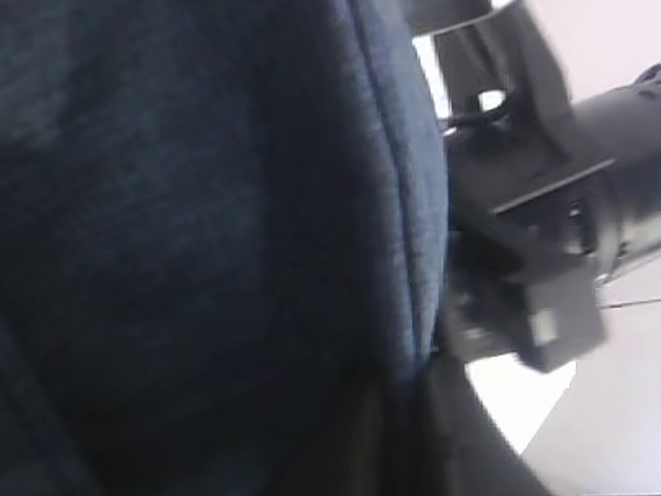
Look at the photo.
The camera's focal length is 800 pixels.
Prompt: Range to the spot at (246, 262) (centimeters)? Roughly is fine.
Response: ~11 cm

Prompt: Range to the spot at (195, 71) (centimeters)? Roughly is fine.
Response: ~11 cm

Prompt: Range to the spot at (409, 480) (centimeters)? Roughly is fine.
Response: ~10 cm

